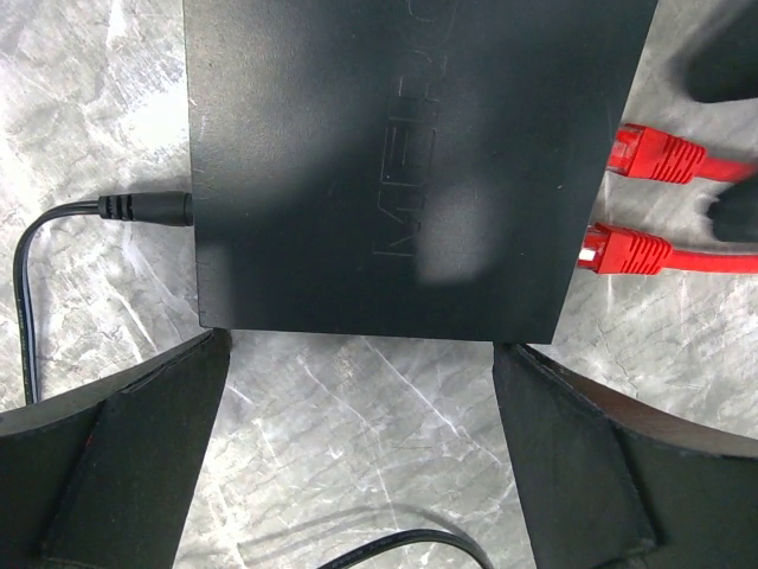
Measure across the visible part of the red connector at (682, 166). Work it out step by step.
True size ≈ 1.2 cm
Edge pixels: (679, 183), (687, 141)
Size in pixels = √((687 - 679)² + (183 - 141)²) = 43 px
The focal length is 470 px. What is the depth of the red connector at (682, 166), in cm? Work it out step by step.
Distance = focal length · true size / size in pixels = 470 · 1.2 / 43 = 13.1 cm
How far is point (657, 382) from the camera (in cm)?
17.9
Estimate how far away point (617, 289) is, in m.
0.16
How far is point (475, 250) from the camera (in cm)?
12.0
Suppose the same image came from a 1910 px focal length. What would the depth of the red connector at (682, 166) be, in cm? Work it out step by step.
Distance = focal length · true size / size in pixels = 1910 · 1.2 / 43 = 53.3 cm
